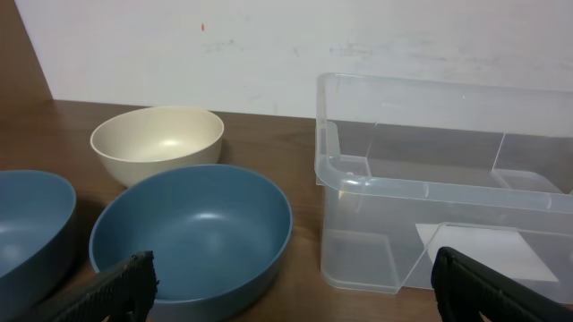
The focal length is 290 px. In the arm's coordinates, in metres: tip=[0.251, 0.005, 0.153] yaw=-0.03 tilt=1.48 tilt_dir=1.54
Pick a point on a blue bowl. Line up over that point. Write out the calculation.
Blue bowl: pixel (206, 214)
Spot straight below the gripper: below the image
Gap right in the image ≈ -0.083 m
Gap up in the image ≈ 0.192 m
Image right, in the arm's axes = (cos(yaw), sin(yaw)) = (cos(-0.03), sin(-0.03)) = (1.000, -0.030)
Image up, in the arm's axes = (-sin(yaw), cos(yaw)) = (0.030, 1.000)
Move = gap right · image right + gap up · image up = -0.083 · (1.000, -0.030) + 0.192 · (0.030, 1.000) = (-0.077, 0.194) m
Target = tip + move = (0.251, 0.005) + (-0.077, 0.194) = (0.174, 0.199) m
Length of the move = √((-0.077)² + 0.194²) = 0.209 m
Lined up to begin with (within 0.02 m)? 0.209 ≥ 0.02, so no
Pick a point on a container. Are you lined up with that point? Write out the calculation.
Container: pixel (444, 159)
Spot straight below the gripper: below the image
Gap right in the image ≈ 0.250 m
Gap up in the image ≈ 0.317 m
Image right, in the arm's axes = (cos(yaw), sin(yaw)) = (cos(-0.03), sin(-0.03)) = (1.000, -0.030)
Image up, in the arm's axes = (-sin(yaw), cos(yaw)) = (0.030, 1.000)
Move = gap right · image right + gap up · image up = 0.250 · (1.000, -0.030) + 0.317 · (0.030, 1.000) = (0.260, 0.309) m
Target = tip + move = (0.251, 0.005) + (0.260, 0.309) = (0.511, 0.314) m
Length of the move = √(0.260² + 0.309²) = 0.404 m
Lined up (within 0.02 m)? 0.404 ≥ 0.02, so no
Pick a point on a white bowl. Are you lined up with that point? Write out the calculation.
White bowl: pixel (154, 139)
Spot straight below the gripper: below the image
Gap right in the image ≈ -0.200 m
Gap up in the image ≈ 0.342 m
Image right, in the arm's axes = (cos(yaw), sin(yaw)) = (cos(-0.03), sin(-0.03)) = (1.000, -0.030)
Image up, in the arm's axes = (-sin(yaw), cos(yaw)) = (0.030, 1.000)
Move = gap right · image right + gap up · image up = -0.200 · (1.000, -0.030) + 0.342 · (0.030, 1.000) = (-0.190, 0.348) m
Target = tip + move = (0.251, 0.005) + (-0.190, 0.348) = (0.061, 0.353) m
Length of the move = √((-0.190)² + 0.348²) = 0.396 m
Lined up (within 0.02 m)? 0.396 ≥ 0.02, so no
